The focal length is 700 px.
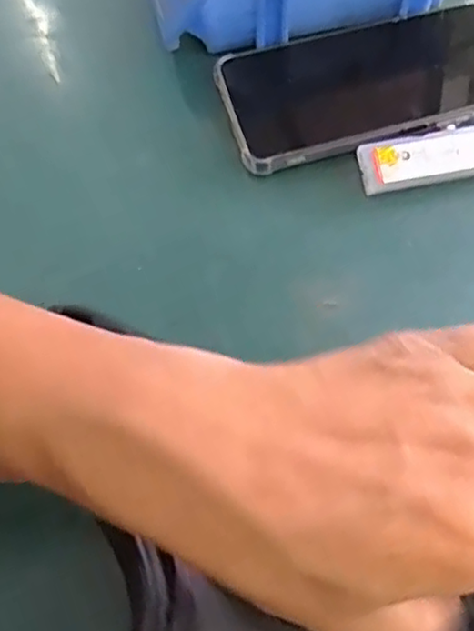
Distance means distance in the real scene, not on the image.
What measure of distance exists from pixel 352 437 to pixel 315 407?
1.3cm

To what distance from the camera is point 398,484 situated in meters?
0.174

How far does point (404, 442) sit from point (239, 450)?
0.042 meters

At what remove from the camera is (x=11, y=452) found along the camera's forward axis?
0.194m

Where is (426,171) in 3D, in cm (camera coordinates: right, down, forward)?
(9.9, -7.5, 35.1)

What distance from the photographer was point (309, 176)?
0.368 meters

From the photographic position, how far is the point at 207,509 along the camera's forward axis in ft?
0.574

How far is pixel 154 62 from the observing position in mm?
385

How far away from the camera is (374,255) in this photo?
1.155 feet

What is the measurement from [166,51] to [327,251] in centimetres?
14.3

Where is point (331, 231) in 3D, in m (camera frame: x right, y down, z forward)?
(0.050, -0.044, 0.359)

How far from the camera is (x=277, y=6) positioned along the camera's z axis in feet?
1.212

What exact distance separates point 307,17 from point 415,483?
0.298m

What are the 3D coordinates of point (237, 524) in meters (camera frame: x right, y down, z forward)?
(0.001, 0.050, 0.175)

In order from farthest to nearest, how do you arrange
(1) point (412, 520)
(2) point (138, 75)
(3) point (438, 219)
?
(2) point (138, 75)
(3) point (438, 219)
(1) point (412, 520)

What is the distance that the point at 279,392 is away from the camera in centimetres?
19.3

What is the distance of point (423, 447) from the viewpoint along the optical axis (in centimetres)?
17.9

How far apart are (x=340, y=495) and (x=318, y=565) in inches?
0.67

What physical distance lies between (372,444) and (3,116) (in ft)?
0.972

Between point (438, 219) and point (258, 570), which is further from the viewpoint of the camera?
point (438, 219)

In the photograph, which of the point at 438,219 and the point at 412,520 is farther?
the point at 438,219

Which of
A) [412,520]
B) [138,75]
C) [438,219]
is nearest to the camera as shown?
[412,520]
